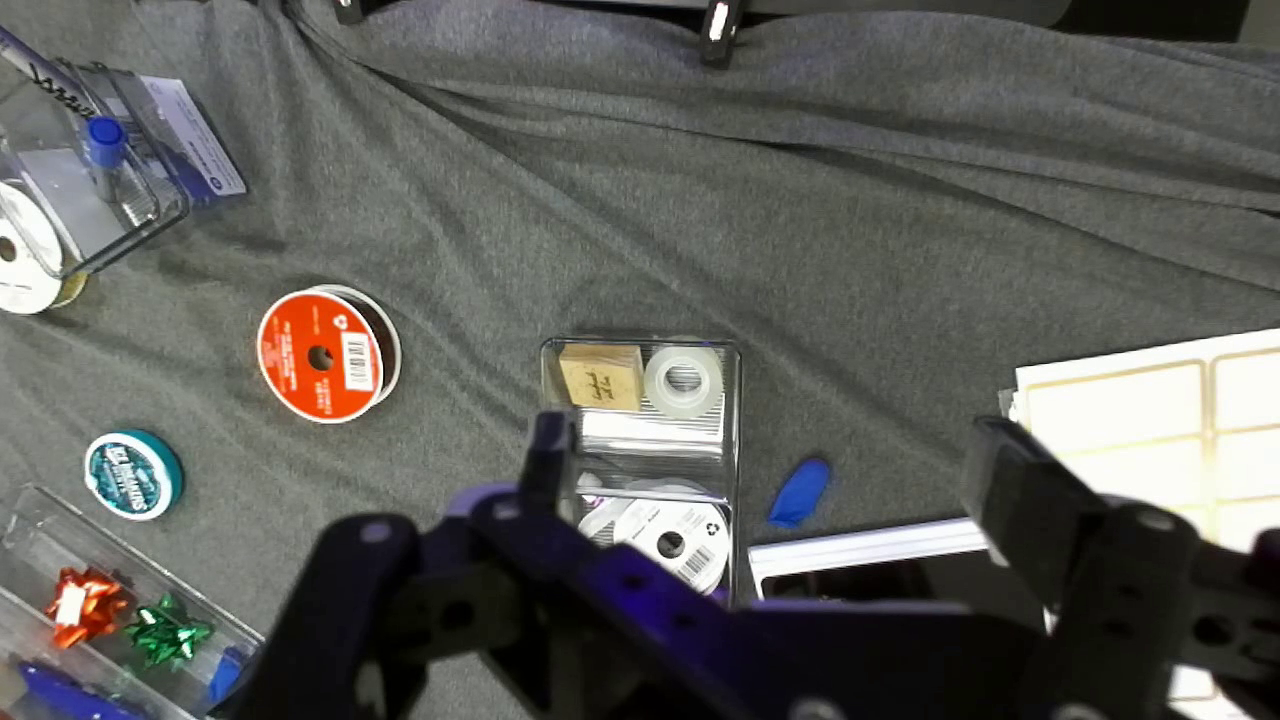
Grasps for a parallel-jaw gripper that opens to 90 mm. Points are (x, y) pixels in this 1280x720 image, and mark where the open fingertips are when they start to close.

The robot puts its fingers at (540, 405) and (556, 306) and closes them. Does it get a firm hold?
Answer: No

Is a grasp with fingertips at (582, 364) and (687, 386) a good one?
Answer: No

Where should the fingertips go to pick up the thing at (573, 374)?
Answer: [[633, 425], [647, 322]]

